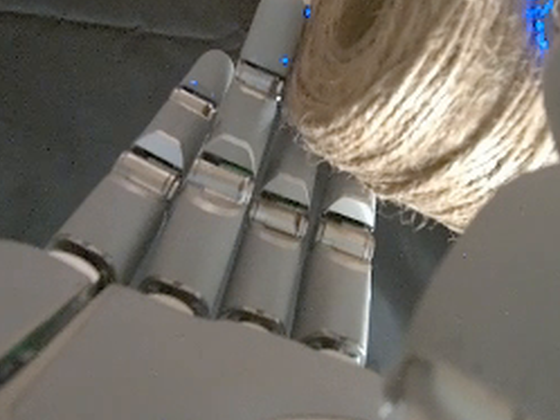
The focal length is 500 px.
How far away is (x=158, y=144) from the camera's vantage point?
11.4cm

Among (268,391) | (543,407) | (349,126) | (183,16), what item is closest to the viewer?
(543,407)

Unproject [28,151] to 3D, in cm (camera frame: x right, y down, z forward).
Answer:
(-23.6, -5.1, 46.9)

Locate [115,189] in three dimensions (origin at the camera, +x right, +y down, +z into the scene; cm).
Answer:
(-3.4, -0.4, 10.2)

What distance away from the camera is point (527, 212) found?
6.0cm

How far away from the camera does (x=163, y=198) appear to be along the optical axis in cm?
10.9

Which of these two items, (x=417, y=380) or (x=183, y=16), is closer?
(x=417, y=380)

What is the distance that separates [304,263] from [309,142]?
28 mm

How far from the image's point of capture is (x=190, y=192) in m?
0.11

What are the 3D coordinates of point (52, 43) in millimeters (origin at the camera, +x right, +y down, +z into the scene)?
(-219, -148, 482)

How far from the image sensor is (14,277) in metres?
0.07

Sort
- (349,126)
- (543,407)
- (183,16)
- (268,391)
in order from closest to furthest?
1. (543,407)
2. (268,391)
3. (349,126)
4. (183,16)

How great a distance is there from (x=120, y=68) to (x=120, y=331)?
0.49 metres

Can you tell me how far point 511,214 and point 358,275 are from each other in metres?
0.06

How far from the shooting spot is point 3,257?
0.246ft

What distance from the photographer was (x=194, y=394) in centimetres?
6.6

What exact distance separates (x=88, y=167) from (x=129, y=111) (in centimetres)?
6.8

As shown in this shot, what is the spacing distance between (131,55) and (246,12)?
6.04 inches

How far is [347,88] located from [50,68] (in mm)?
450

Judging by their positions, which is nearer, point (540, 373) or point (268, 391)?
point (540, 373)

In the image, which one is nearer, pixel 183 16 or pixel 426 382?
pixel 426 382

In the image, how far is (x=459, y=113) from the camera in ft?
0.34

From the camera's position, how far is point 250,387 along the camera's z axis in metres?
0.07
